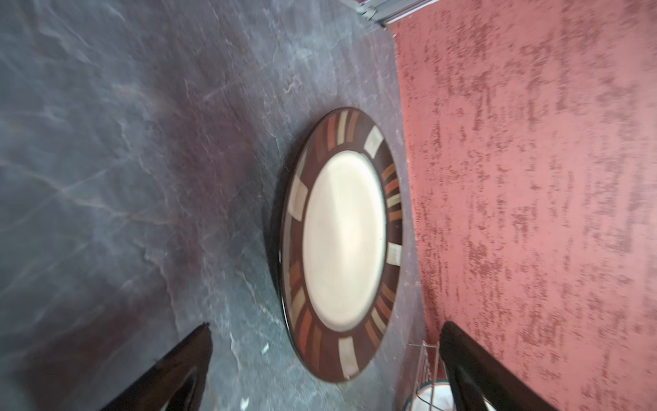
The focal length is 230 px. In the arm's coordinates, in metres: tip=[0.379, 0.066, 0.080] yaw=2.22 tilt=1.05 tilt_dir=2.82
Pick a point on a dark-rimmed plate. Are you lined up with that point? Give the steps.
Dark-rimmed plate: pixel (343, 246)
Where the gripper would land, going straight down: (225, 303)
Gap right in the picture ≈ 0.109 m
Gap up in the picture ≈ 0.021 m
Picture right, in the arm's axes = (cos(yaw), sin(yaw)) = (cos(2.22), sin(2.22)) = (-0.605, 0.797)
Picture up, in the arm's axes = (-sin(yaw), cos(yaw)) = (-0.797, -0.605)
Move = gap right · picture right + gap up · picture up = 0.109 · (-0.605, 0.797) + 0.021 · (-0.797, -0.605) = (-0.083, 0.074) m
New position = tip + move = (0.379, 0.066) + (-0.083, 0.074) = (0.296, 0.140) m
Distance to move = √((-0.083)² + 0.074²) = 0.111 m
Lined up (within 0.02 m)? 0.111 ≥ 0.02, so no
